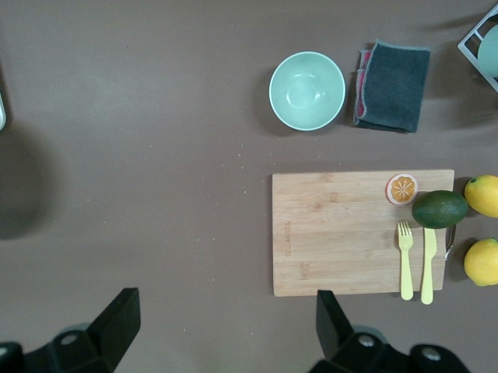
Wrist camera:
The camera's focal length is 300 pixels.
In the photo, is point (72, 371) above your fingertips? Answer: No.
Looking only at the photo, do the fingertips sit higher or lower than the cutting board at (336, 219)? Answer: The fingertips are lower in the photo.
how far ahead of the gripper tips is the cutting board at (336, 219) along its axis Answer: 37.9 centimetres along the approach axis.
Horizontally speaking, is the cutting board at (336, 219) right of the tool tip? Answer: yes
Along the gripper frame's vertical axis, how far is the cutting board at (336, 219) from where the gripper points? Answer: Move the gripper 4.2 centimetres down.
